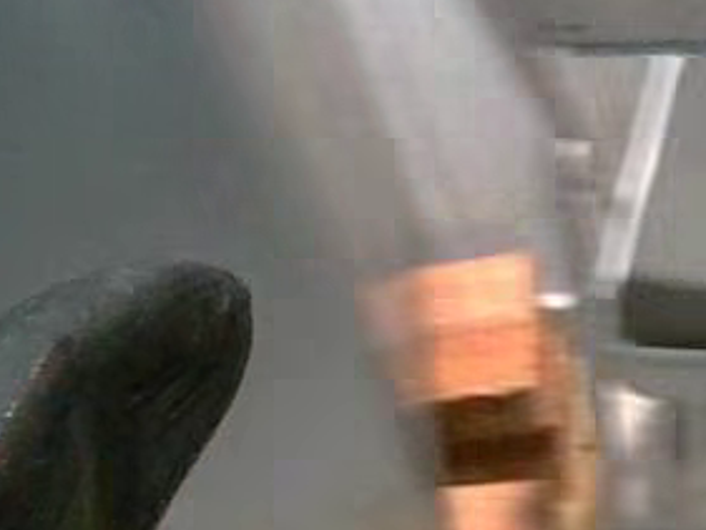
(1) Which is further off, the point at (702, 8) or the point at (453, 237)? Use a full sentence.
Solution: Between the point at (702, 8) and the point at (453, 237), the one lying at greater depth is the point at (453, 237).
(2) is the point at (109, 455) nearer to camera compared to the point at (476, 219)
Solution: Yep
(3) What's the camera depth reading for the point at (106, 385)? Use a full sentence.
Solution: Judging by eye, the point at (106, 385) is 7.9 cm from the camera.
(4) How far off is the point at (501, 242) from whoever took this picture? Use a full sentence.
Solution: The point at (501, 242) appears at a camera distance of 100.3 cm.
(5) From where this photo was taken, how far away is the point at (197, 300)? Tell me briefly.
Solution: The depth at the point at (197, 300) is 9.5 cm.
(6) how far apart the point at (197, 300) and the point at (106, 385)
Use a full sentence.
Solution: The real-world distance between the point at (197, 300) and the point at (106, 385) is approximately 1.7 cm.
